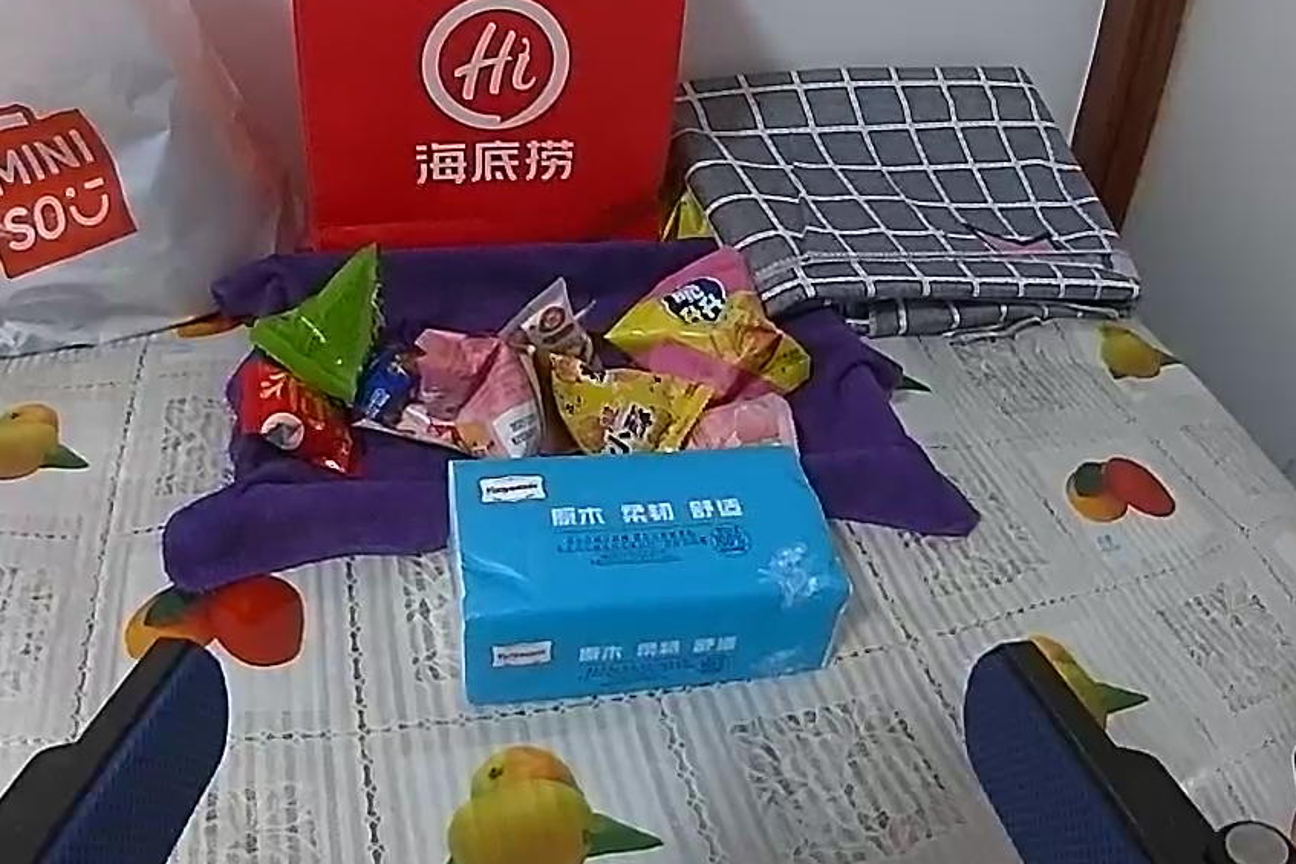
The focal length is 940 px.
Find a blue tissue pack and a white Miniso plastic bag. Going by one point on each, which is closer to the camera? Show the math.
Blue tissue pack: pixel (692, 563), depth ≈ 36.1 cm
White Miniso plastic bag: pixel (55, 149), depth ≈ 44.7 cm
Depths: 36.1 < 44.7
Closer: blue tissue pack
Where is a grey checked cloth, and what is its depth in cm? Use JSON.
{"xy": [888, 198], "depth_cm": 63.8}
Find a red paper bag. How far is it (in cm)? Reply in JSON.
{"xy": [488, 3], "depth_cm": 49.3}
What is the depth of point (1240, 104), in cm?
64.2
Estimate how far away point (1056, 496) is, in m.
0.488
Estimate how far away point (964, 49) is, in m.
0.729
